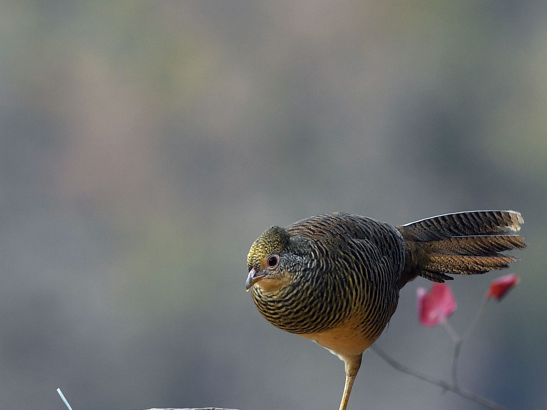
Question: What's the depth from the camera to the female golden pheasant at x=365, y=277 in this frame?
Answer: 1133 millimetres

